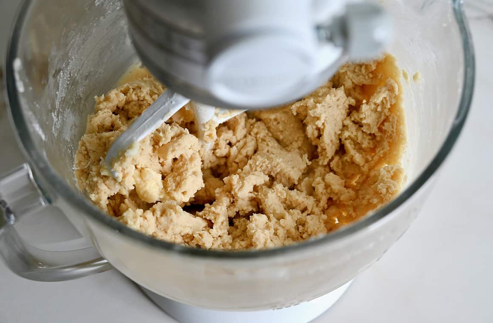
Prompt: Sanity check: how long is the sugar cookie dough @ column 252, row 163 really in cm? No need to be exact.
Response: 18cm

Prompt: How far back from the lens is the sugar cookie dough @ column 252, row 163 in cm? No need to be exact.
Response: 45cm

